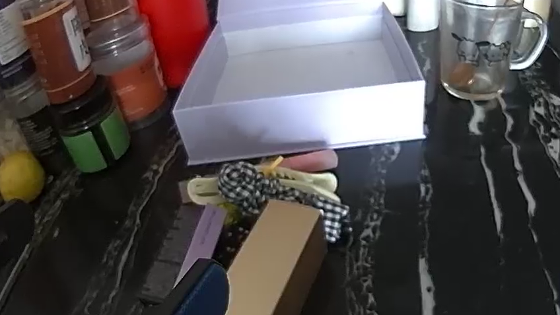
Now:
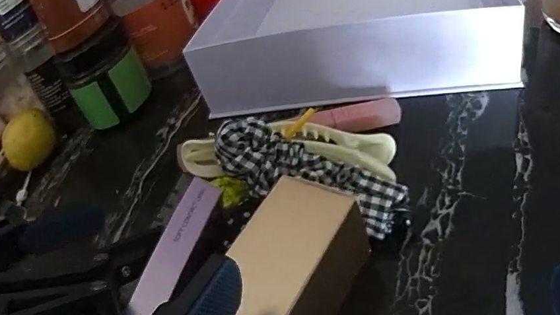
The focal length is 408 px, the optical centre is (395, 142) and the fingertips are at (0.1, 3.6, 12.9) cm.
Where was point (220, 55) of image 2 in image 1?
[201, 116]
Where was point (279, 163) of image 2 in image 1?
[264, 192]
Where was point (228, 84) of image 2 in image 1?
[205, 139]
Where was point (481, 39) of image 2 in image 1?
[392, 105]
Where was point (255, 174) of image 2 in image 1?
[249, 199]
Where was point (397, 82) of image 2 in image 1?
[333, 137]
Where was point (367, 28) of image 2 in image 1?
[312, 98]
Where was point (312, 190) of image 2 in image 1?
[292, 208]
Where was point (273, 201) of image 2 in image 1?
[265, 217]
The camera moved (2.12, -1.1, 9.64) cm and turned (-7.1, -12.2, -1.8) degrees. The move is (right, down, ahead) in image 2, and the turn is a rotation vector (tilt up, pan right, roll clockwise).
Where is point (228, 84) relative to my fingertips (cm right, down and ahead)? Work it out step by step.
In image 1: (205, 139)
Lens distortion: too large to triangulate
Depth by eye: about 25.5 cm
Right of the camera: about -11.2 cm
Down from the camera: about -3.9 cm
Offset = (right, down, depth) - fingertips = (-11.2, -3.9, 25.5) - (0.1, 3.6, 12.9) = (-11.3, -7.5, 12.6) cm
Between the fingers? no
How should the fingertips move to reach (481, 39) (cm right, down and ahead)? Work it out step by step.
In image 1: (392, 105)
Lens distortion: too large to triangulate
Depth by eye: about 23.3 cm
Right of the camera: about 5.1 cm
Down from the camera: about -6.1 cm
Offset = (right, down, depth) - fingertips = (5.1, -6.1, 23.3) - (0.1, 3.6, 12.9) = (5.0, -9.7, 10.4) cm
Between the fingers? no
